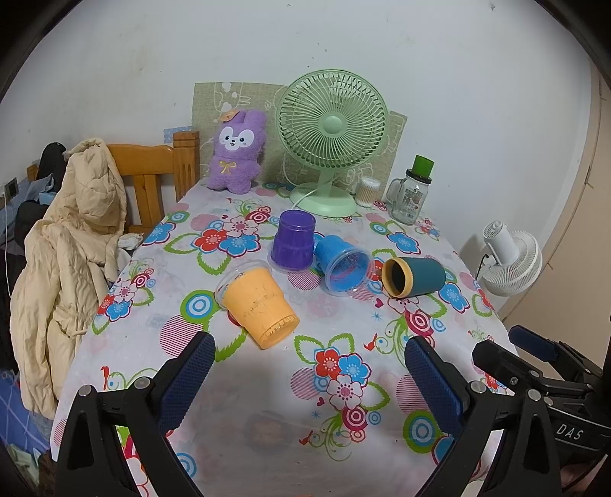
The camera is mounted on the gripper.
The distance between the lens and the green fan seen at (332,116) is 0.359 m.
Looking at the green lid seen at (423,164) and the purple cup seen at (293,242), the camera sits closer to the purple cup.
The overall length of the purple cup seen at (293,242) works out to 0.093 m.
